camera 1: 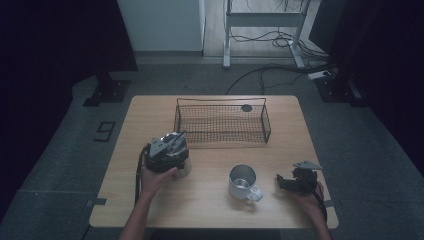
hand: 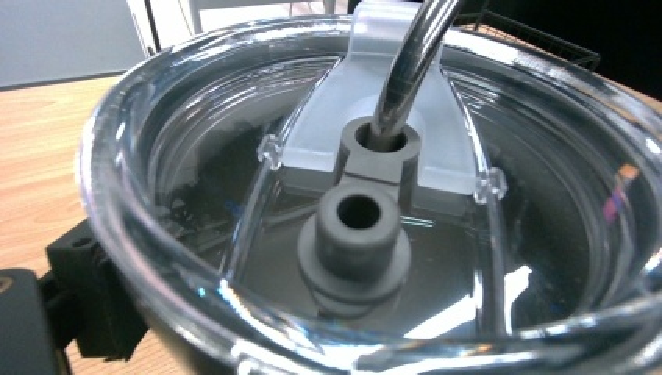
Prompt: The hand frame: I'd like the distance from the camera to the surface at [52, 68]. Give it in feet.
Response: Roughly 4.6 feet.

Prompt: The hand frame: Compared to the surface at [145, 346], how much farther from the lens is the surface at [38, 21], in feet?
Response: Roughly 3.6 feet.

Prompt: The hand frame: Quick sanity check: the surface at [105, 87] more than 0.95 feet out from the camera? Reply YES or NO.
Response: YES.

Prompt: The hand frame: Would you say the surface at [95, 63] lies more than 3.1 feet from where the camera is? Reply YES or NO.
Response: YES.

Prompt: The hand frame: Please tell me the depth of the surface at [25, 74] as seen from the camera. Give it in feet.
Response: Roughly 4.5 feet.

